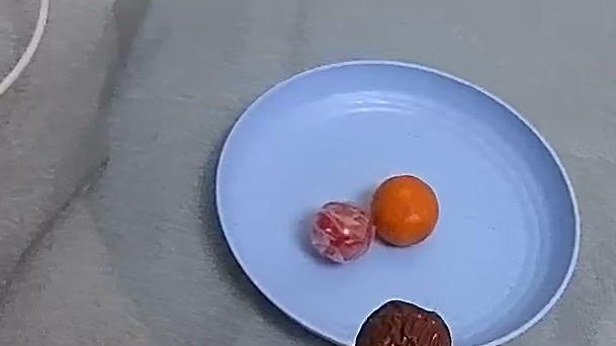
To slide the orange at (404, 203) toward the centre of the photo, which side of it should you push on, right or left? Right
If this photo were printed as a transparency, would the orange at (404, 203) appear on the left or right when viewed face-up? Right
